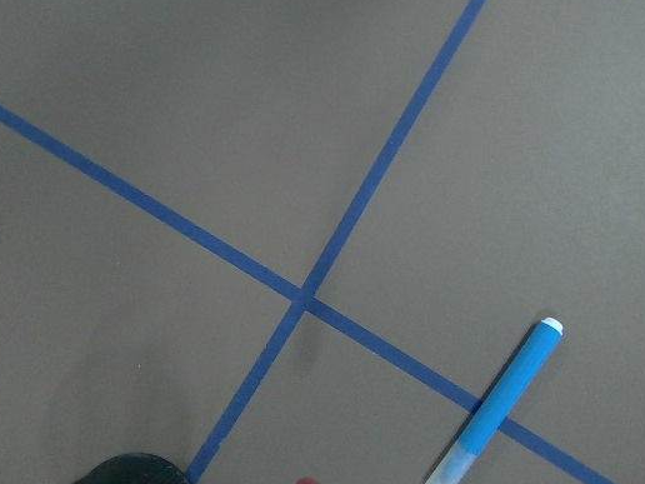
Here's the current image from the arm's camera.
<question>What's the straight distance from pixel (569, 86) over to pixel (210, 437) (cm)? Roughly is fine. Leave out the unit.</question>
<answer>34</answer>
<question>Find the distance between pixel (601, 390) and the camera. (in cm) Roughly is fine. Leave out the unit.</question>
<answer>37</answer>
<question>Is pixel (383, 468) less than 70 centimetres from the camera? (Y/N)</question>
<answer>Y</answer>
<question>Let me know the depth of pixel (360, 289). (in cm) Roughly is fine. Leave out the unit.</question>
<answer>39</answer>
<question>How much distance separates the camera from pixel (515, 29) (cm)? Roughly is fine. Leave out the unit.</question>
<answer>41</answer>
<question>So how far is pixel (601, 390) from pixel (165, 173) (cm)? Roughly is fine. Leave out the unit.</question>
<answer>32</answer>
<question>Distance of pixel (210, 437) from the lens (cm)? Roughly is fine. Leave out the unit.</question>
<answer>38</answer>
